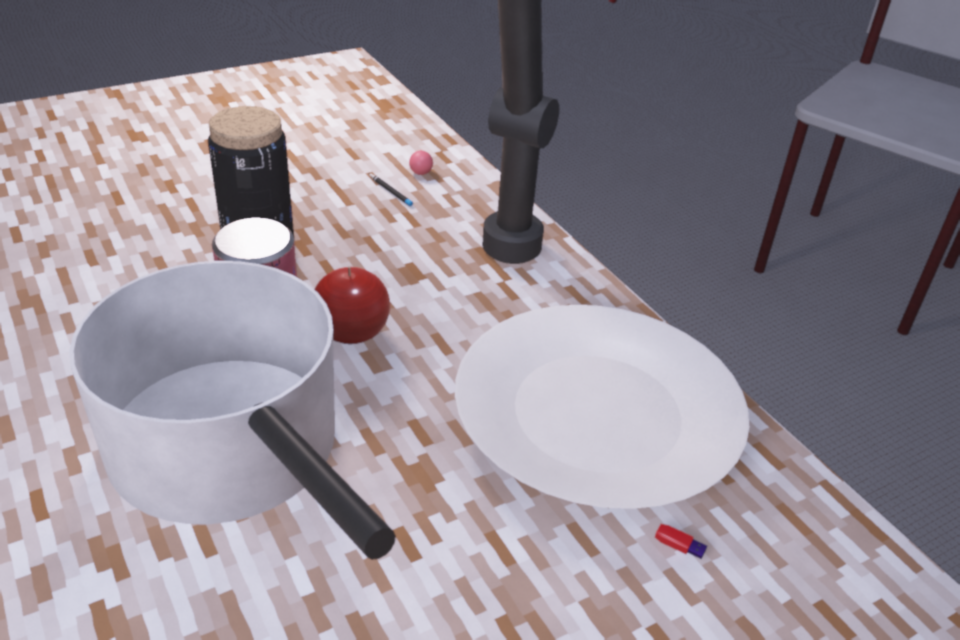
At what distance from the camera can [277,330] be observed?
835 millimetres

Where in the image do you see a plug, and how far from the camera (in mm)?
[680,541], 720 mm

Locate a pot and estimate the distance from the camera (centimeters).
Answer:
[210, 370], 85.3 centimeters

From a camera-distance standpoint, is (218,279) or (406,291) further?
(406,291)

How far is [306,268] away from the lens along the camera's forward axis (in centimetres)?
99.5

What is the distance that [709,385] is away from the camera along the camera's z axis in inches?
33.76

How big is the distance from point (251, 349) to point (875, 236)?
218.3 cm

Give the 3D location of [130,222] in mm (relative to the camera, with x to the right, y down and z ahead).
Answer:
(-400, -111, 1046)

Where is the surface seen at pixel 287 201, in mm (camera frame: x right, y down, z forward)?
(-205, -126, 975)

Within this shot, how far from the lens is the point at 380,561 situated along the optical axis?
701mm

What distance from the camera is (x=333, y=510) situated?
0.570 meters

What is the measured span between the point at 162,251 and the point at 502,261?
0.374 m

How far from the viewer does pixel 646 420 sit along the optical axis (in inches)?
32.79

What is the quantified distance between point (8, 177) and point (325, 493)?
763mm

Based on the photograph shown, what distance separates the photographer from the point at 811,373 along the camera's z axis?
2.090 metres

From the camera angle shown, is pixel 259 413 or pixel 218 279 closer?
pixel 259 413

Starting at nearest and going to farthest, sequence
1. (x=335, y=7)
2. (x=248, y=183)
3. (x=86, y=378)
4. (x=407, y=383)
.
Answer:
(x=86, y=378), (x=407, y=383), (x=248, y=183), (x=335, y=7)

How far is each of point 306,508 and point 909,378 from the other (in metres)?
1.763

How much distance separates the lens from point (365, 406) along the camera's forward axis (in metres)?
0.833
